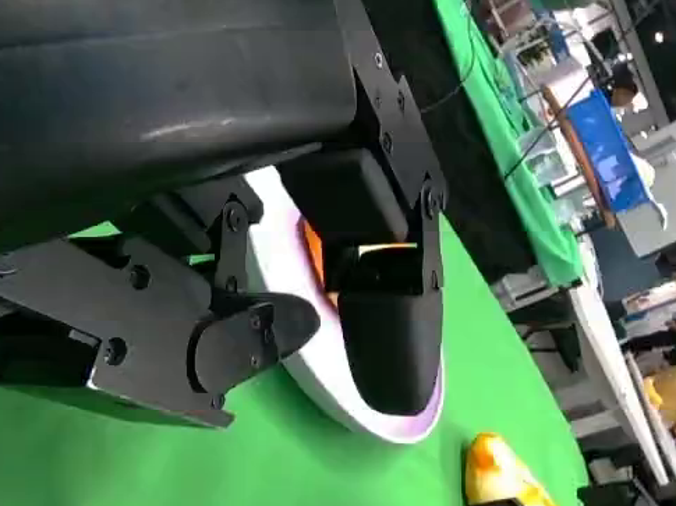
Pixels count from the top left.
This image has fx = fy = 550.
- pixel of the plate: [331, 396]
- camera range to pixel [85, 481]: 6 in
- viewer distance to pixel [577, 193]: 40 in
